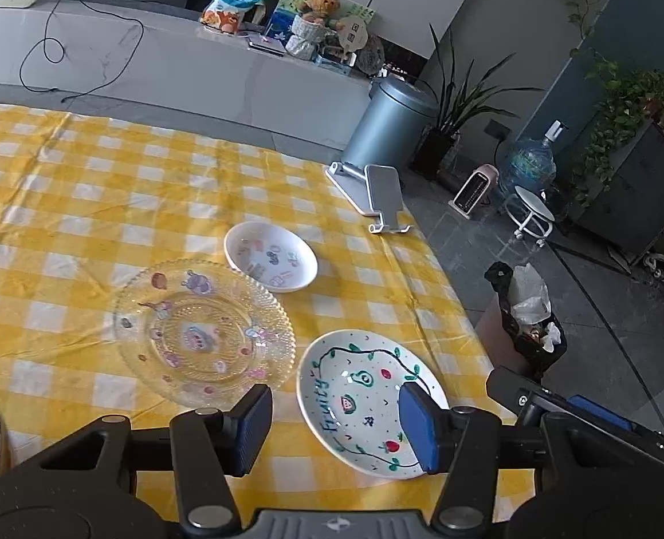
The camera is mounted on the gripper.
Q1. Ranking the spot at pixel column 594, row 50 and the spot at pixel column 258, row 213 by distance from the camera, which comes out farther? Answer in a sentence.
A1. I'd go with the spot at pixel column 594, row 50.

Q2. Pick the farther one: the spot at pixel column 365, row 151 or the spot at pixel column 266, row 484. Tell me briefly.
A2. Looks like the spot at pixel column 365, row 151.

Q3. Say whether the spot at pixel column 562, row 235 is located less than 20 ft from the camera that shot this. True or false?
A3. True.

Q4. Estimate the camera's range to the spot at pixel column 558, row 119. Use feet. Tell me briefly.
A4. 6.8 ft from the camera.

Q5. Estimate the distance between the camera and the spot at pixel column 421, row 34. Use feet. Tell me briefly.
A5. 5.4 ft from the camera.

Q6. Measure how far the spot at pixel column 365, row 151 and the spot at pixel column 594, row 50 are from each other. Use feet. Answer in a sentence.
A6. I'd say 4.9 ft.

